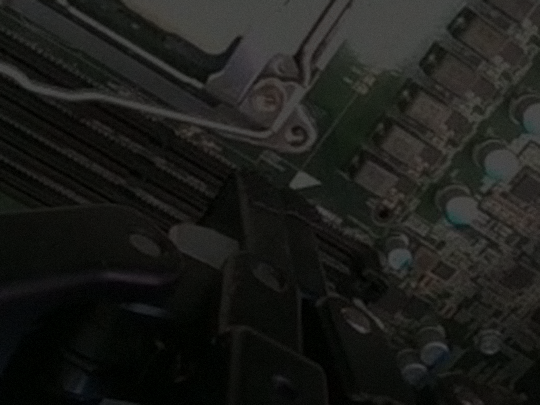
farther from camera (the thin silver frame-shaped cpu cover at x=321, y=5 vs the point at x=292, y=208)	the thin silver frame-shaped cpu cover at x=321, y=5
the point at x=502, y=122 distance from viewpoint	21.0 cm
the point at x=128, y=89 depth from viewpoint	20.2 cm
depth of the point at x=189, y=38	19.0 cm
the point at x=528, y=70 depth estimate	20.5 cm
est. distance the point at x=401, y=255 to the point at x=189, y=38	7.8 cm
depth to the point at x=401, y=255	21.6 cm
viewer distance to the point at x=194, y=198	21.3 cm
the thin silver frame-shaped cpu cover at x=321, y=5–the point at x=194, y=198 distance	5.8 cm
